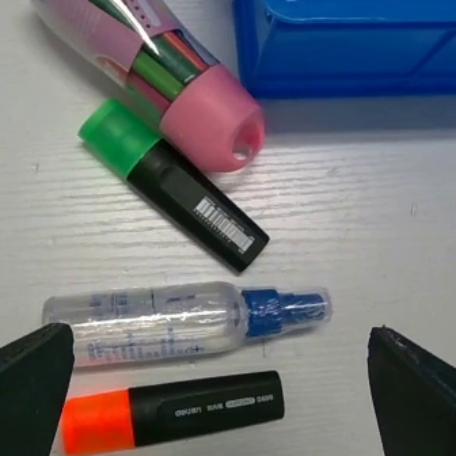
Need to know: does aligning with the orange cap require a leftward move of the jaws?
yes

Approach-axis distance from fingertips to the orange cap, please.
2.0 cm

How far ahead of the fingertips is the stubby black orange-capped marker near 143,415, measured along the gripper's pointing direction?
2.4 cm

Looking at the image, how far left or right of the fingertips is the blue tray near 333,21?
right 4.1 cm

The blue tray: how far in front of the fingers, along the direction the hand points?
12.3 cm

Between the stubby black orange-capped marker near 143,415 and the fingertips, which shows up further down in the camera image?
the stubby black orange-capped marker near 143,415

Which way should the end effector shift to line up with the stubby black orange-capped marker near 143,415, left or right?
left

